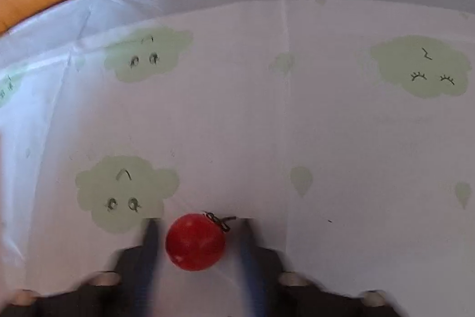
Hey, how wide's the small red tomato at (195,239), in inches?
1.0in

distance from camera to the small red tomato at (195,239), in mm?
109mm

